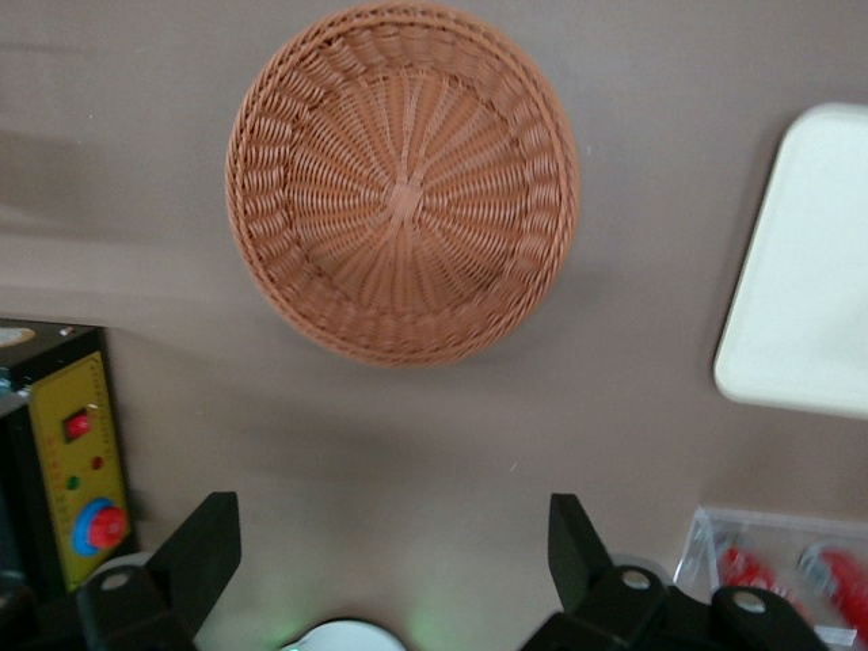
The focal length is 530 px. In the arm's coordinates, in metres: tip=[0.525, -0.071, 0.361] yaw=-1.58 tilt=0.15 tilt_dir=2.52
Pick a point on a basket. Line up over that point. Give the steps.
Basket: pixel (402, 183)
Where the gripper would land: (454, 283)
Gap right in the image ≈ -0.047 m
Gap up in the image ≈ 0.090 m
Image right, in the arm's axes = (cos(yaw), sin(yaw)) = (cos(-1.58), sin(-1.58)) = (-0.009, -1.000)
Image up, in the arm's axes = (-sin(yaw), cos(yaw)) = (1.000, -0.009)
Move = gap right * image right + gap up * image up = -0.047 * (-0.009, -1.000) + 0.090 * (1.000, -0.009) = (0.090, 0.046) m
Target = tip + move = (0.525, -0.071) + (0.090, 0.046) = (0.615, -0.025) m
Length of the move = sqrt(0.090^2 + 0.046^2) = 0.101 m
Lined up before the move (within 0.02 m)? 0.101 >= 0.02, so no
